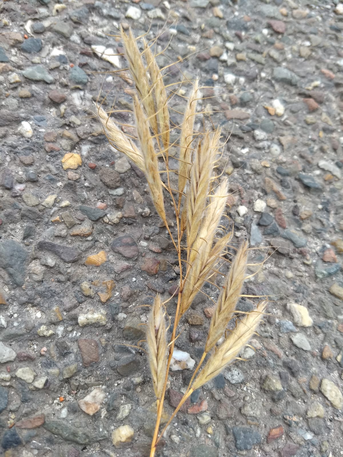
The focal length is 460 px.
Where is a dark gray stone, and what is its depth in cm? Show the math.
Pixel: (73, 432)
Edges: (43, 425), (106, 437)
Apparent size = √((106 - 43)² + (437 - 425)²) = 64 px
Real size ≈ 1.0 cm
Distance from the camera = focal length · real size / apparent size = 460 · 1.0 / 64 = 7.2 cm
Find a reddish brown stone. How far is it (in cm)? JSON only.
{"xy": [31, 422], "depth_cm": 7.4}
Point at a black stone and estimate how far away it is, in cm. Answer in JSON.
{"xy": [61, 251], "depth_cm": 8.5}
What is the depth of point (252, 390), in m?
0.08
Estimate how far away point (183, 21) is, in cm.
11.6
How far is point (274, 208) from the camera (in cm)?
10.1
